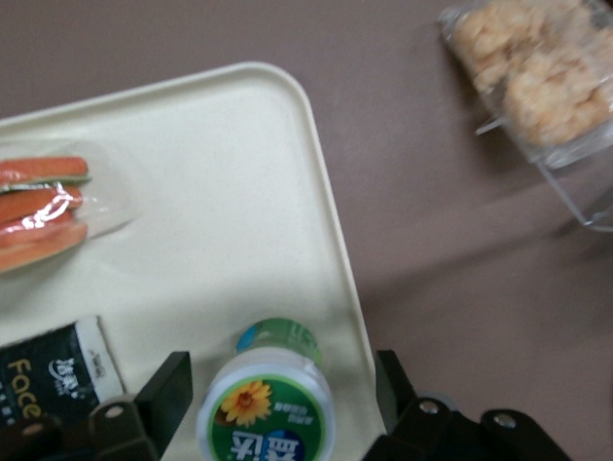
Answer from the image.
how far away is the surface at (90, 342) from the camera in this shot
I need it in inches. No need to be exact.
8 in
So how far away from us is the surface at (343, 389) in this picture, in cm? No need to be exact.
23 cm
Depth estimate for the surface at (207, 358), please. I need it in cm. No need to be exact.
23 cm
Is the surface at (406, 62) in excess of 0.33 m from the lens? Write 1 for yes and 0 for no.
0
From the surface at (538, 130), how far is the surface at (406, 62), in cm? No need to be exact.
9 cm
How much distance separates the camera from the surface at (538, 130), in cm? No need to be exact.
18 cm
